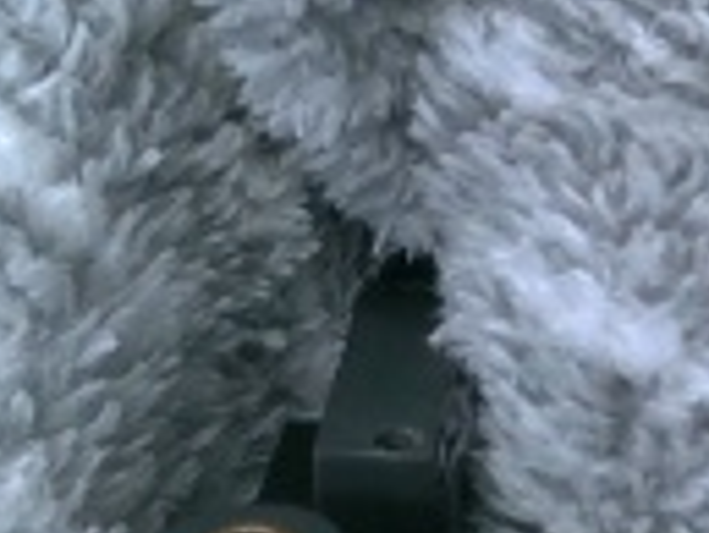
### distance camera point (112, 101)
A: 15.7cm
B: 29.8cm
C: 56.3cm
D: 8.3cm
D: 8.3cm

### Is the fluffy grey cloth @ (546, 156) less than 20cm out from the lens?
A: No
B: Yes
B: Yes

### I want to know how far point (695, 359) is from the camera.
A: 7.1cm
B: 10.4cm
A: 7.1cm

### How far does point (321, 167) sit from the fluffy grey cloth @ (546, 156)?
1.7cm

